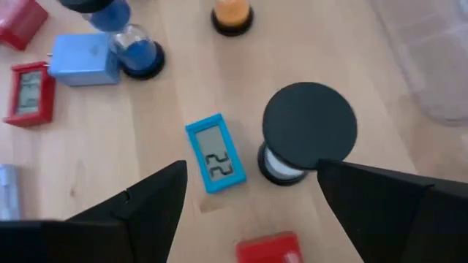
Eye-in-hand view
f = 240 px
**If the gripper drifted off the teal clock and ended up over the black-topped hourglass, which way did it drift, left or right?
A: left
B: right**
B

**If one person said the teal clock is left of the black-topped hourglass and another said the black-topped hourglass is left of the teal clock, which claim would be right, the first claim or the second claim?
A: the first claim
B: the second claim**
A

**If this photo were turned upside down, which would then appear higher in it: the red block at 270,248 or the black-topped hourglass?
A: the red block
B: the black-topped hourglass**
A

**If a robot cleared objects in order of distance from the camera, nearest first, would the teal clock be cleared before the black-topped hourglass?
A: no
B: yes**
A

